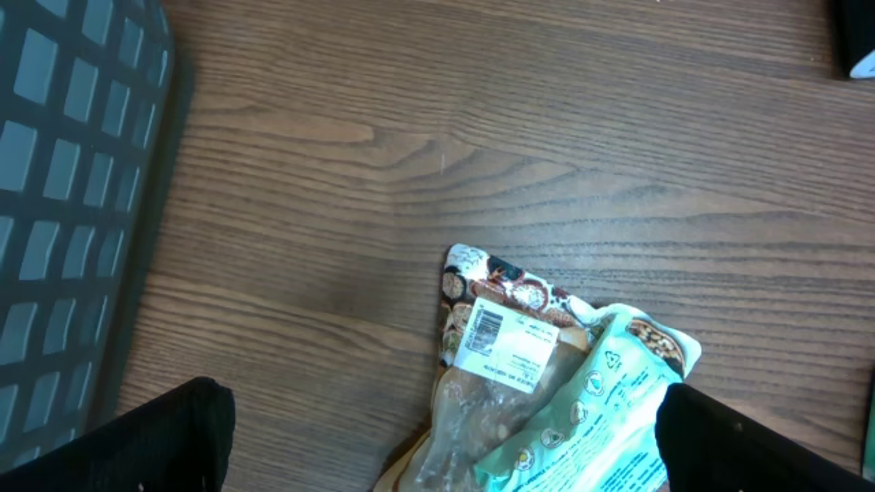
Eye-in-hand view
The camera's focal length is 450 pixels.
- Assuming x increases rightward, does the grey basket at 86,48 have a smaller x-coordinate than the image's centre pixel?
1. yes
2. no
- 1.
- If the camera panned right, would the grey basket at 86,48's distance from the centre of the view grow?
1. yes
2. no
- 1.
